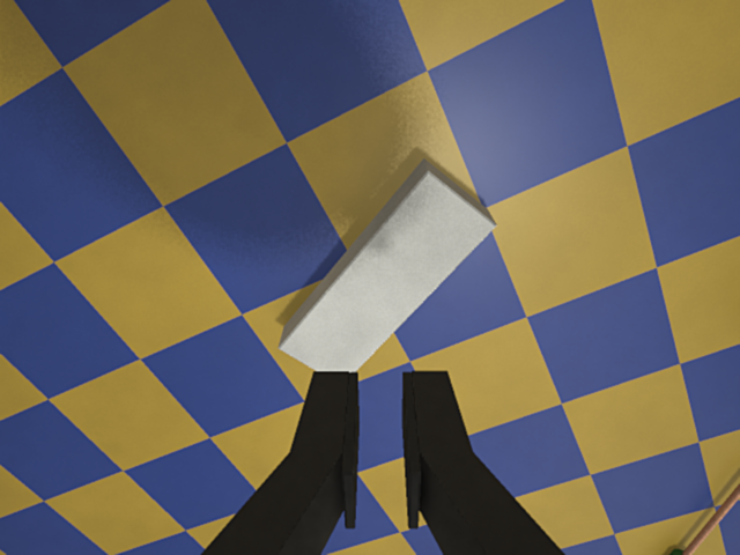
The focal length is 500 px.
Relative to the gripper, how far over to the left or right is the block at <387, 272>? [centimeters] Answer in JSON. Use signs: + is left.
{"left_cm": -0.3}

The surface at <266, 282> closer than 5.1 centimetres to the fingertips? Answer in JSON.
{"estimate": false}

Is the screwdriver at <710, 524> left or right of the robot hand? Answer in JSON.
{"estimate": "right"}

